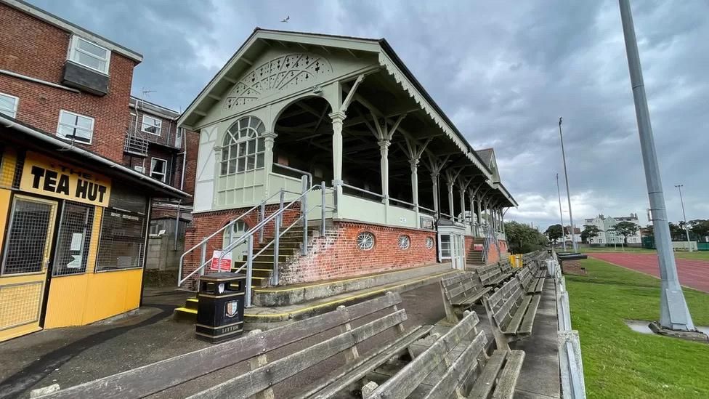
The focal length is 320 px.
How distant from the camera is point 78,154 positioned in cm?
549

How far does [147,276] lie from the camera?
13.5m

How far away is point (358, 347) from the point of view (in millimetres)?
4262

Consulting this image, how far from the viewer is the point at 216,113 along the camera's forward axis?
43.0 ft

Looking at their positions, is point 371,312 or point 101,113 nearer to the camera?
point 371,312

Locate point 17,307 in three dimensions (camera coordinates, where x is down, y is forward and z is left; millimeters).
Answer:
(1687, 5004, 5283)

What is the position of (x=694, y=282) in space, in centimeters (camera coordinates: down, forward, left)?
(459, 1769, -1883)

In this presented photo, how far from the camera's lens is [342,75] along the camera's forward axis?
9664 mm

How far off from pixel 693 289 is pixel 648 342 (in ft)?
41.9

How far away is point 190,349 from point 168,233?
12.2 metres

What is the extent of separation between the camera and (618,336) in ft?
19.7

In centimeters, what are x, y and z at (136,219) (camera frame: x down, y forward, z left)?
(47, 768, 524)

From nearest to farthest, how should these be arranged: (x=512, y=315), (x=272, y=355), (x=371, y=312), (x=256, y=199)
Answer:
1. (x=371, y=312)
2. (x=272, y=355)
3. (x=512, y=315)
4. (x=256, y=199)

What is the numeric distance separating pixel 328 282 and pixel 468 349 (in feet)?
18.3

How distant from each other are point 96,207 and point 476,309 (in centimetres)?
808

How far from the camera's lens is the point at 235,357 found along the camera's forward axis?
1.98 metres

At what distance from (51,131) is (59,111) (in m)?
1.00

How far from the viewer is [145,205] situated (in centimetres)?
797

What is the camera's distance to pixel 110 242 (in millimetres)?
6848

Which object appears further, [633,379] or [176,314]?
[176,314]

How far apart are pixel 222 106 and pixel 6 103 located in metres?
7.88

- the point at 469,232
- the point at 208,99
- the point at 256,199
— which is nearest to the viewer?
the point at 256,199

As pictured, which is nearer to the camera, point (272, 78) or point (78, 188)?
point (78, 188)
